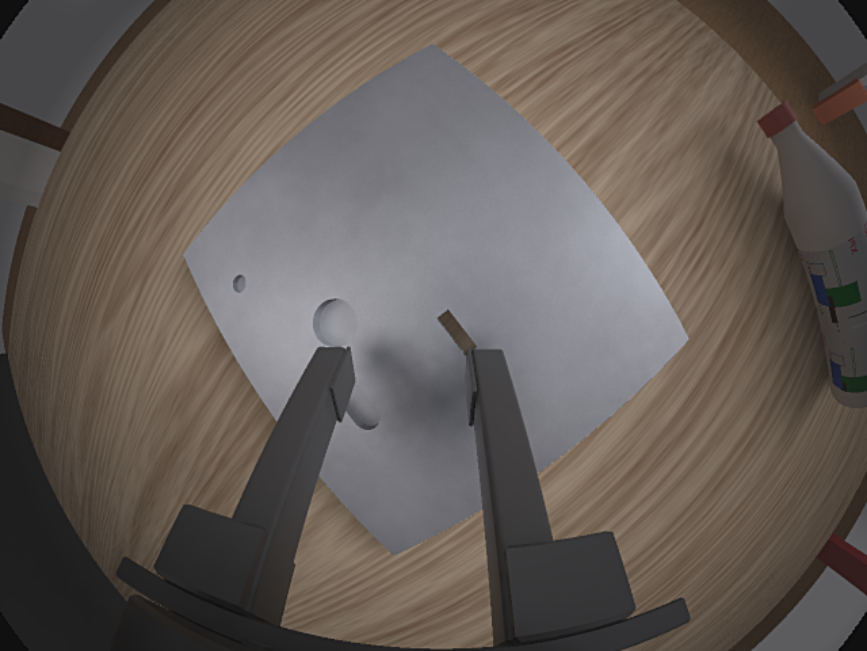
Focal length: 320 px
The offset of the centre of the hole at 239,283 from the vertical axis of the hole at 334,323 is 0.059 meters.
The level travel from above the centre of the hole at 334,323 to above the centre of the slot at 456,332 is 0.054 meters.
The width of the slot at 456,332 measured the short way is 0.006 meters.
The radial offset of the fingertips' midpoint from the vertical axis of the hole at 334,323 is 0.040 meters.
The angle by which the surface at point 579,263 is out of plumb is 90 degrees.
